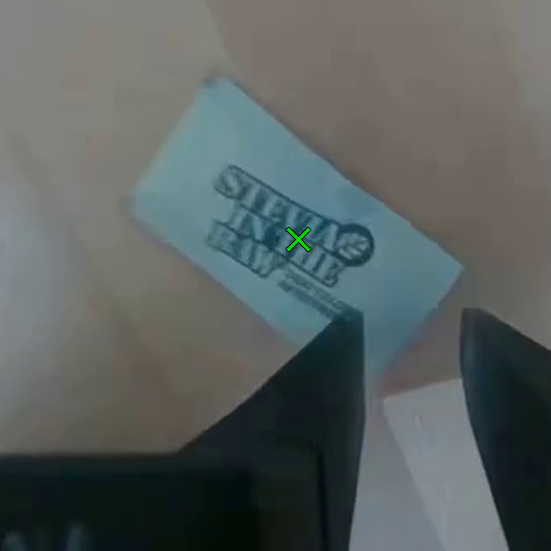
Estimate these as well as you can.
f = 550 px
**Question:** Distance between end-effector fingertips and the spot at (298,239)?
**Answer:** about 30 mm

